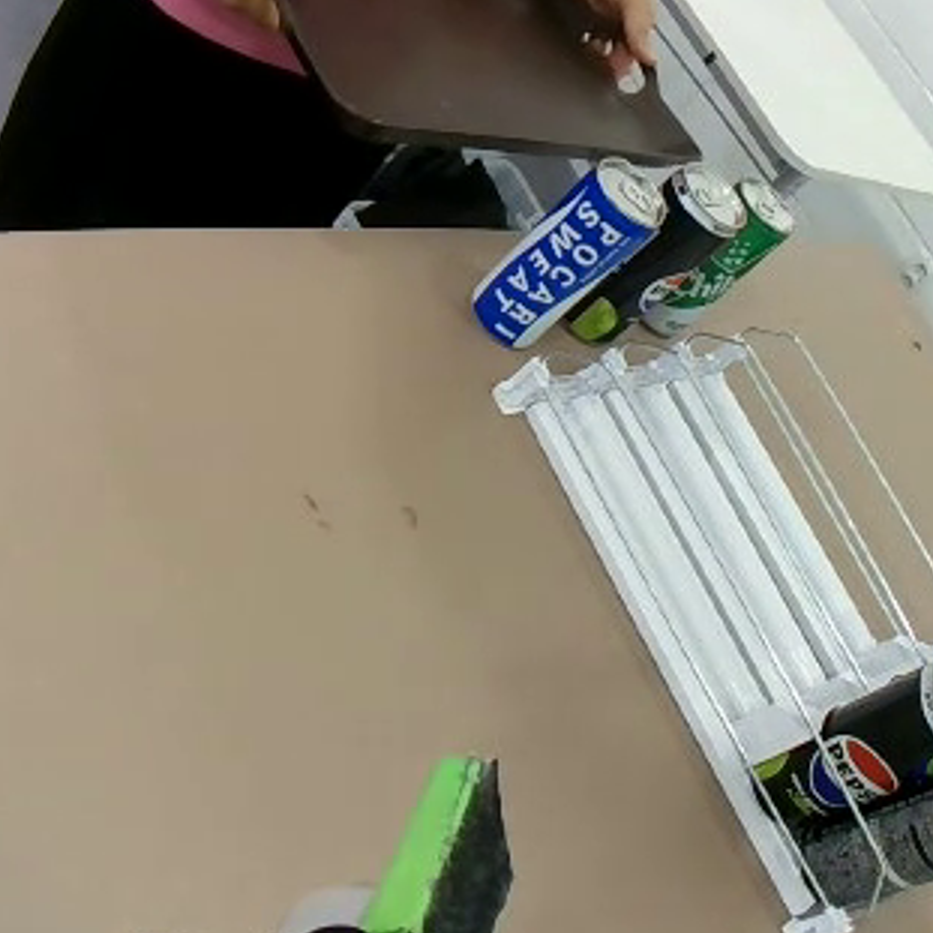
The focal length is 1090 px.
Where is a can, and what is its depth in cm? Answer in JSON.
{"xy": [610, 214], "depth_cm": 61.8}
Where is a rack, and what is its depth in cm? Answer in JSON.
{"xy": [682, 451], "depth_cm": 73.3}
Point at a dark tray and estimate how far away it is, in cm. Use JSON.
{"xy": [448, 46], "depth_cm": 77.4}
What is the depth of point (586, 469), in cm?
65.7
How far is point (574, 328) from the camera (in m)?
0.72
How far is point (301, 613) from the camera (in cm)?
48.2
